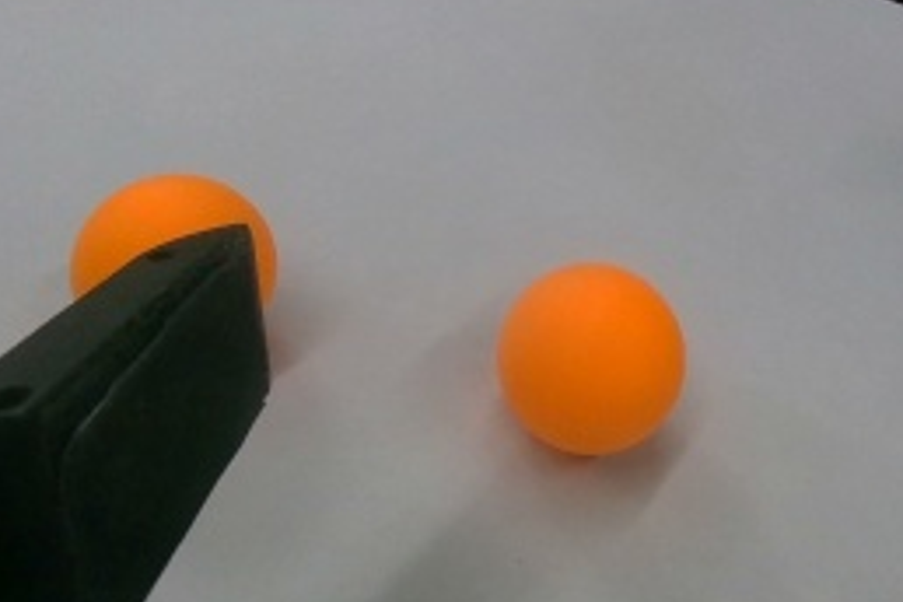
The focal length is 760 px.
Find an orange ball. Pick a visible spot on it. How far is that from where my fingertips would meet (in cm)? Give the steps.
Where the fingertips would meet: pixel (611, 253), depth: about 11.4 cm
Orange ball: pixel (589, 337), depth: about 14.8 cm
Forward = object depth - fingertip depth = 14.8 - 11.4 = 3.4 cm
Right of the fingertips: about -0.1 cm
Down from the fingertips: about 1.9 cm
Total distance = sqrt(forward^2 + right^2 + down^2) = sqrt(3.4^2 + (-0.1)^2 + 1.9^2) = 3.9 cm
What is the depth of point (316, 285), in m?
0.195
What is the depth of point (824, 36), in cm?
38.9
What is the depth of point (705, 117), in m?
0.301
